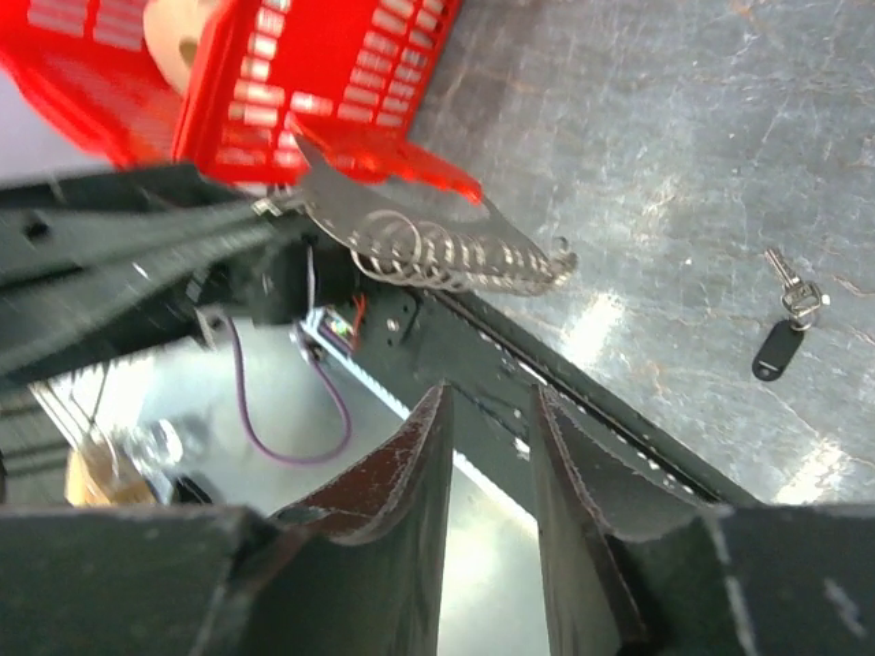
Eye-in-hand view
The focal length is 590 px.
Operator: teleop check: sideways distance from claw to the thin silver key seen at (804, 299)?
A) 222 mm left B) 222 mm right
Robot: B
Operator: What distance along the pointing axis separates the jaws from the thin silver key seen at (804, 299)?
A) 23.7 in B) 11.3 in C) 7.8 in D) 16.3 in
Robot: C
